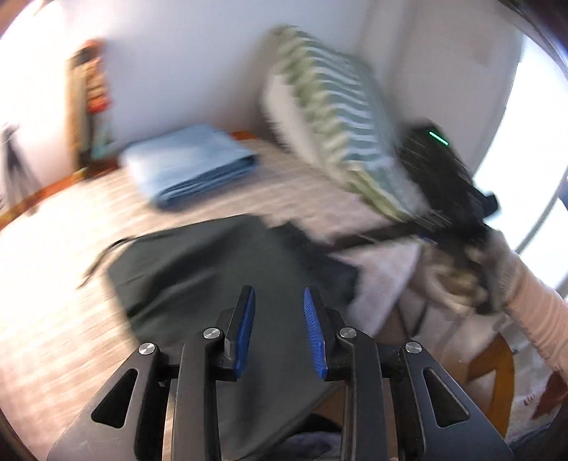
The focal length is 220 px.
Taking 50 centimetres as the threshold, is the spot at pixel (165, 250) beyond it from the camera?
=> No.
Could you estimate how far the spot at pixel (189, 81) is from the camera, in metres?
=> 0.431 metres.
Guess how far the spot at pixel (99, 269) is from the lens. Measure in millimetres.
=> 218 millimetres.
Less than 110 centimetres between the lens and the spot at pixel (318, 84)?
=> Yes.
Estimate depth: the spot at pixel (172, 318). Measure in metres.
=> 0.190 metres.
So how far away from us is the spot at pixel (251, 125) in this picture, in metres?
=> 0.698 metres.
